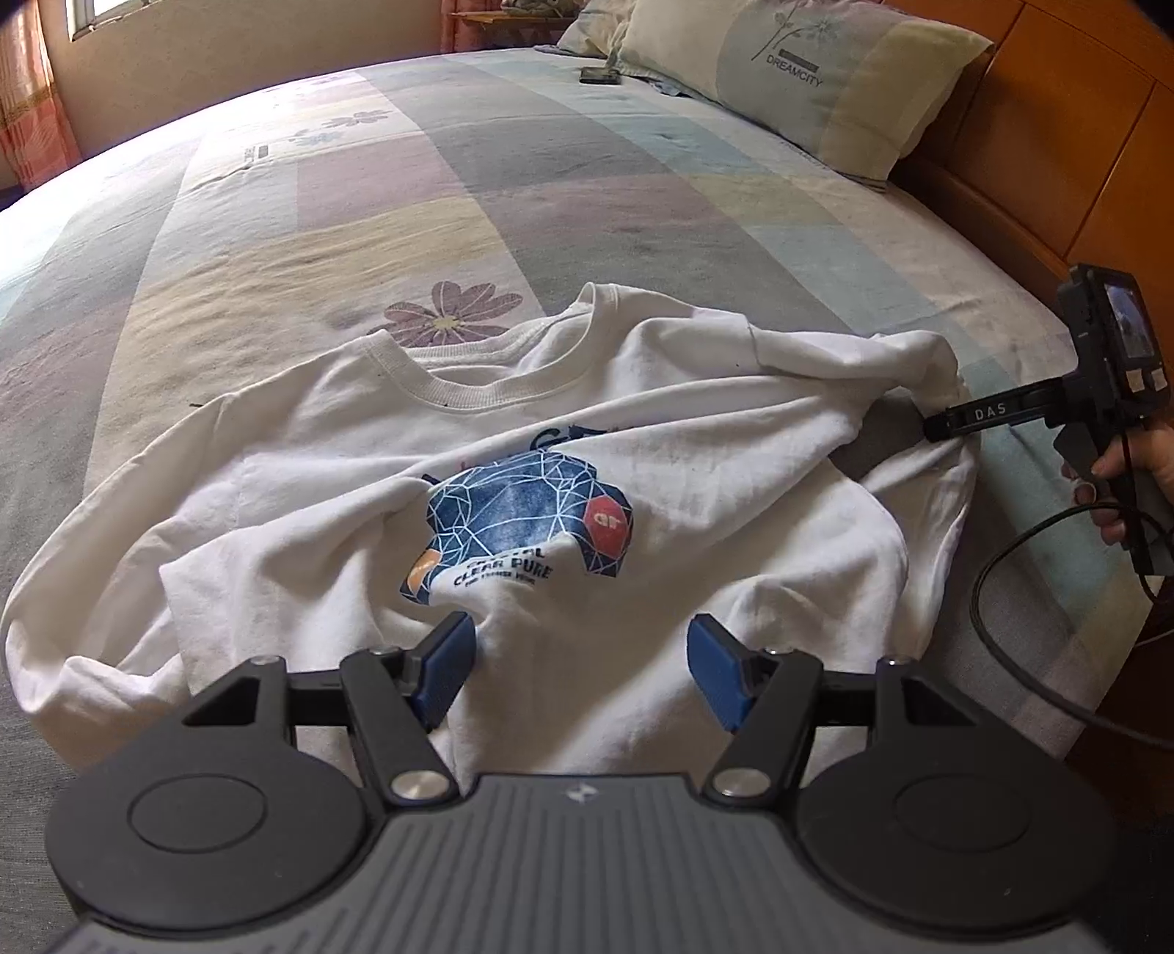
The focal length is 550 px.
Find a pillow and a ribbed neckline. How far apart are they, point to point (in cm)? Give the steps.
Pillow: at (850, 81), depth ≈ 54.6 cm
Ribbed neckline: at (405, 365), depth ≈ 30.8 cm
Difference across the image ≈ 71.6 cm
Depth difference = 54.6 − 30.8 = 23.8 cm
Total distance = √(difference across the image² + depth difference²) = √(71.6² + 23.8²) = 75.5 cm
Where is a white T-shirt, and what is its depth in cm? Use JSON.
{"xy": [356, 455], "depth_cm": 27.8}
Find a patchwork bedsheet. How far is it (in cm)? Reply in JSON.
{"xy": [434, 200], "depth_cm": 45.3}
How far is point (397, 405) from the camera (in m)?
0.30
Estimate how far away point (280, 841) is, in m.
0.04
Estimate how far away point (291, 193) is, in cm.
46.2
